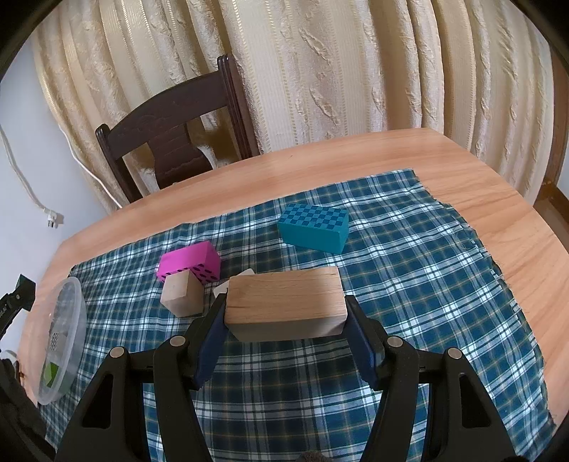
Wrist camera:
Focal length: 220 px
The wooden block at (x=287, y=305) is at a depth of 10.2cm.
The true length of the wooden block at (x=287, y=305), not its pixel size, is 5.9cm.
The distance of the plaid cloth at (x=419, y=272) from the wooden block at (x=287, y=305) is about 12.3cm.
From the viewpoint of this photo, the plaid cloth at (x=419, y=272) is 15.6cm away.
